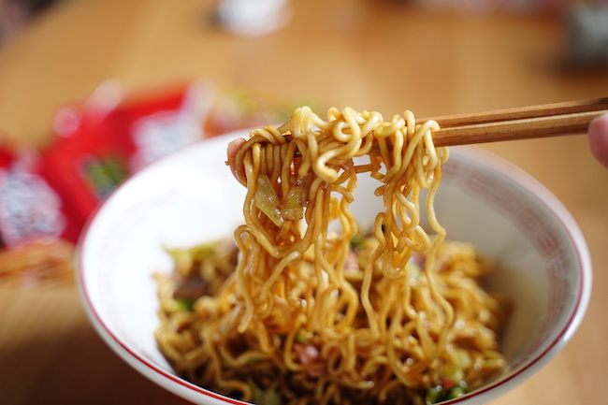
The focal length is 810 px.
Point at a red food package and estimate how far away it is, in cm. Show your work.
Position in the image: (116, 144)
Edges: (50, 185), (206, 84)
Span in pixels = √((206 - 50)² + (185 - 84)²) = 186 px
True span ≈ 11.1 cm
Depth = focal length · true span / span in pixels = 810 · 11.1 / 186 = 48.3 cm
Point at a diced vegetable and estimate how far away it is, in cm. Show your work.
Position in the image: (267, 200)
Edges: (259, 176), (278, 225)
Span in pixels = √((278 - 259)² + (225 - 176)²) = 53 px
True span ≈ 1.9 cm
Depth = focal length · true span / span in pixels = 810 · 1.9 / 53 = 29.0 cm
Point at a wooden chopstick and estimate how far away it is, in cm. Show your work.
Position in the image: (514, 122)
Edges: (287, 139), (607, 111)
Span in pixels = √((607 - 287)² + (139 - 111)²) = 321 px
True span ≈ 11.1 cm
Depth = focal length · true span / span in pixels = 810 · 11.1 / 321 = 28.0 cm
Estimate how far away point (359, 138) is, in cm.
28.4
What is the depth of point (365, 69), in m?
0.580
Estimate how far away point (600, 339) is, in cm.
35.5
